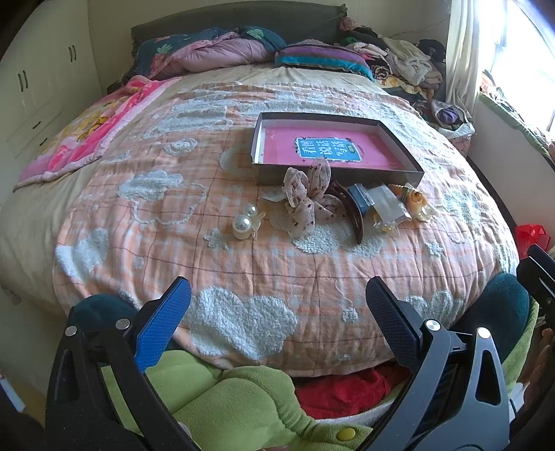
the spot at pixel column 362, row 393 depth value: 22.9cm
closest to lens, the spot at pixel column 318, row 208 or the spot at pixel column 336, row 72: the spot at pixel column 318, row 208
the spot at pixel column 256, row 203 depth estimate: 31.1cm
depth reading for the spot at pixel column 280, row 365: 22.5cm
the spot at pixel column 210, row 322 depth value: 21.9cm
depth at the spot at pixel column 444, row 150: 45.9cm
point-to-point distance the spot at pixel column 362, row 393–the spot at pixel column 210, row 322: 25.7cm
